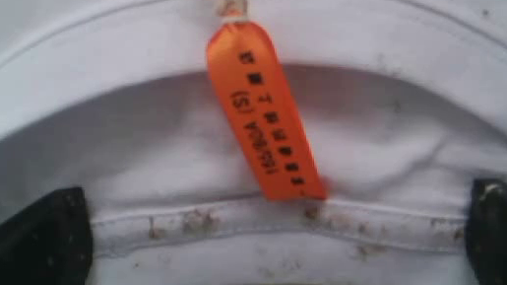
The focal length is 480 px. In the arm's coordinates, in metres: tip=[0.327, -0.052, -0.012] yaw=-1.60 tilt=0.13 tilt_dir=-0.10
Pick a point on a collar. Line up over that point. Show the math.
Collar: pixel (285, 241)
Going straight down, the gripper lands at: (279, 211)
Gap right in the picture ≈ 0.001 m
Gap up in the picture ≈ -0.009 m
Picture right, in the arm's axes = (cos(yaw), sin(yaw)) = (cos(-1.60), sin(-1.60)) = (-0.029, -1.000)
Picture up, in the arm's axes = (-sin(yaw), cos(yaw)) = (1.000, -0.029)
Move = gap right × picture right + gap up × picture up = 0.001 × (-0.029, -1.000) + (-0.009) × (1.000, -0.029) = (-0.009, -0.001) m
New position = tip + move = (0.327, -0.052) + (-0.009, -0.001) = (0.318, -0.053) m
Distance to move = √((-0.009)² + (-0.001)²) = 0.009 m
Lined up already (within 0.02 m)? 0.009 < 0.02, so yes
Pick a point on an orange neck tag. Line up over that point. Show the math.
Orange neck tag: pixel (263, 112)
Going straight down, the gripper lands at: (279, 211)
Gap right in the picture ≈ -0.004 m
Gap up in the picture ≈ 0.030 m
Picture right, in the arm's axes = (cos(yaw), sin(yaw)) = (cos(-1.60), sin(-1.60)) = (-0.029, -1.000)
Picture up, in the arm's axes = (-sin(yaw), cos(yaw)) = (1.000, -0.029)
Move = gap right × picture right + gap up × picture up = -0.004 × (-0.029, -1.000) + 0.030 × (1.000, -0.029) = (0.030, 0.003) m
New position = tip + move = (0.327, -0.052) + (0.030, 0.003) = (0.357, -0.049) m
Distance to move = √(0.030² + 0.003²) = 0.030 m
Lined up already (within 0.02 m)? 0.030 ≥ 0.02, so no
